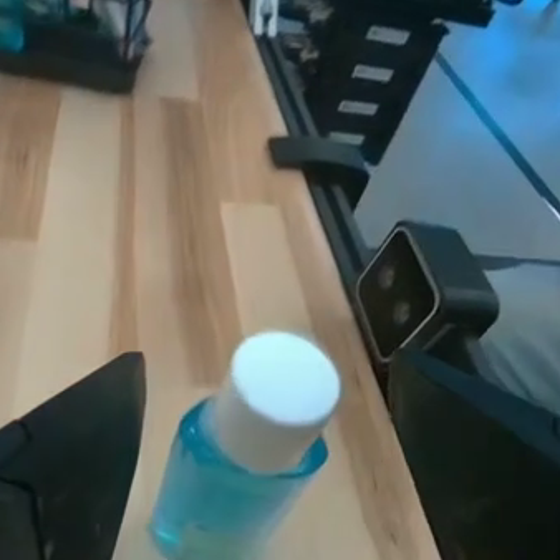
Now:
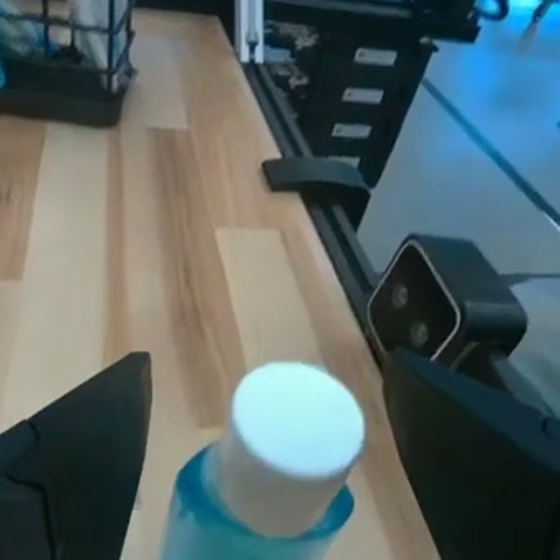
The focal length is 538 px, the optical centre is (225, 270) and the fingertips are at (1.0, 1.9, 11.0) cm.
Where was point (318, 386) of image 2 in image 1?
[305, 354]
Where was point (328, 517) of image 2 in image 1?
[306, 461]
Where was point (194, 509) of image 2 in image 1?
[193, 450]
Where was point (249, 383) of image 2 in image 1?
[244, 350]
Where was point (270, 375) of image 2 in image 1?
[264, 343]
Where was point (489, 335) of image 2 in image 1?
[464, 318]
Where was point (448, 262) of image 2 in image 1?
[433, 249]
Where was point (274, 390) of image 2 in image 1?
[266, 356]
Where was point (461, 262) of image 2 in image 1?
[445, 250]
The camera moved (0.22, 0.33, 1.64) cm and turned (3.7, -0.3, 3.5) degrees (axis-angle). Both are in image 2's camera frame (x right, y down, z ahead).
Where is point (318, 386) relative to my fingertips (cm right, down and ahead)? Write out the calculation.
Match in image 1: (305, 354)
Lens distortion: small
Without the rotation = (305, 354) rotated by (-3.7, 0.3, -3.5) degrees = (315, 385)
Disparity in x = 315 - 318 = -3 px, too small to triangulate
Depth by eye ~ 9.1 cm
Right of the camera = (x - centre x) * depth / focal length = (318 - 225) * 9.1 / 538 = 1.6 cm
Down from the camera = (y - centre y) * depth / focal length = (386 - 270) * 9.1 / 538 = 2.0 cm
Offset = (right, down, depth) - fingertips = (1.6, 2.0, 9.1) - (1.0, 1.9, 11.0) = (0.6, 0.1, -1.9) cm
Would the fingertips close on that exact spot? yes
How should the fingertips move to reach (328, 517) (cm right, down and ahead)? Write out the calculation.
Match in image 1: (306, 461)
Lens distortion: small
Without the rotation = (306, 461) rotated by (-3.7, 0.3, -3.5) degrees = (324, 496)
Disparity in y = 496 - 517 = -21 px
Pixels from centre = 496 - 270 = 226 px
Depth = (focal length * move down - pixels from centre * move ahead) / disparity = (538 * 0.33 - 226 * 1.64) / (-21) = (177.54 - 370.64) / (-21) = -193.1 / (-21) = 9.2 cm
Right of the camera = (x - centre x) * depth / focal length = (328 - 225) * 9.2 / 538 = 1.8 cm
Down from the camera = (y - centre y) * depth / focal length = (517 - 270) * 9.2 / 538 = 4.2 cm
Offset = (right, down, depth) - fingertips = (1.8, 4.2, 9.2) - (1.0, 1.9, 11.0) = (0.8, 2.3, -1.8) cm
Would the fingertips close on that exact spot? maybe
